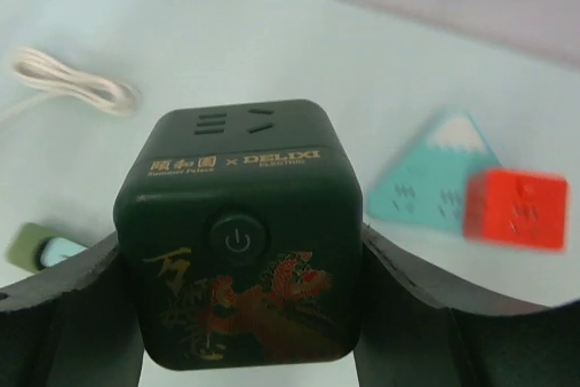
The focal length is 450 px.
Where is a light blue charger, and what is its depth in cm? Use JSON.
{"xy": [420, 191], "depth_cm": 42.5}
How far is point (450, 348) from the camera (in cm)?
6.6
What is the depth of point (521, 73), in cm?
48.4
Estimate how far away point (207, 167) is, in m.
0.104
